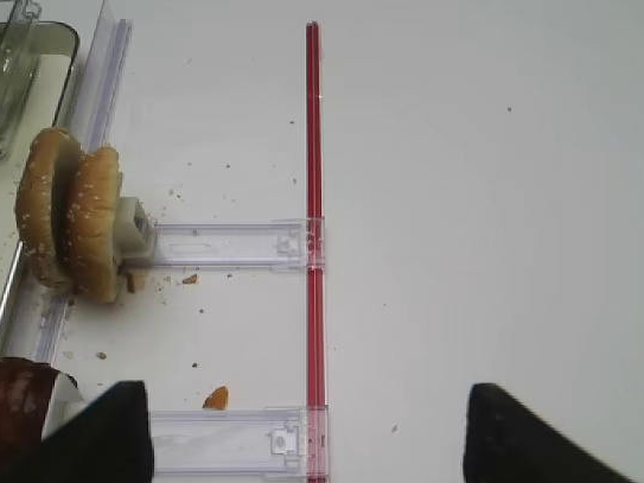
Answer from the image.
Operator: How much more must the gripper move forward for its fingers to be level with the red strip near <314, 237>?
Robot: 27.8 centimetres
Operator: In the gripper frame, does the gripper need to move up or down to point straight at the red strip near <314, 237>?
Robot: down
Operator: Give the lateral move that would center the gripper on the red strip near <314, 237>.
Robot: 0.6 centimetres to the right
